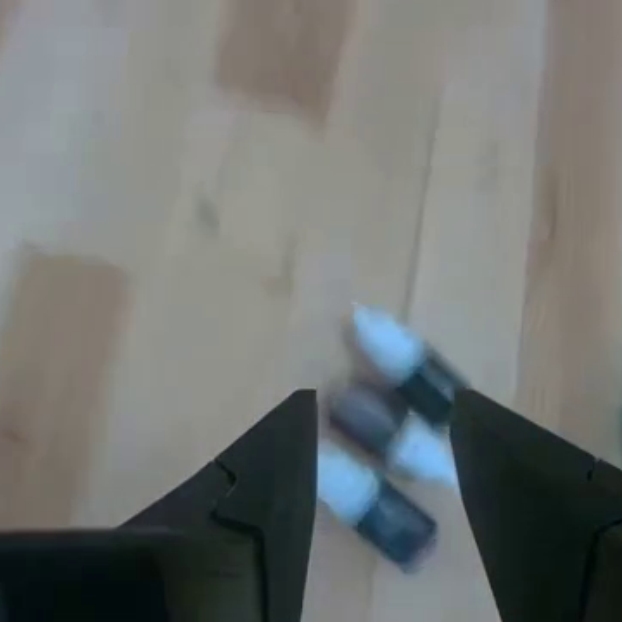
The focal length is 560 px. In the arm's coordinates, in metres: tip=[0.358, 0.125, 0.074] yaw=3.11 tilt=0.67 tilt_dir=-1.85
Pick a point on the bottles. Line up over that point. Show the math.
Bottles: pixel (382, 432)
Spot straight below the gripper: (314, 438)
Gap right in the image ≈ 0.019 m
Gap up in the image ≈ 0.002 m
Image right, in the arm's axes = (cos(yaw), sin(yaw)) = (cos(3.11), sin(3.11)) = (-1.000, 0.032)
Image up, in the arm's axes = (-sin(yaw), cos(yaw)) = (-0.032, -1.000)
Move = gap right × image right + gap up × image up = 0.019 × (-1.000, 0.032) + 0.002 × (-0.032, -1.000) = (-0.019, -0.001) m
Target = tip + move = (0.358, 0.125) + (-0.019, -0.001) = (0.339, 0.124) m
Length of the move = √((-0.019)² + (-0.001)²) = 0.019 m
Lined up already (within 0.02 m)? 0.019 < 0.02, so yes
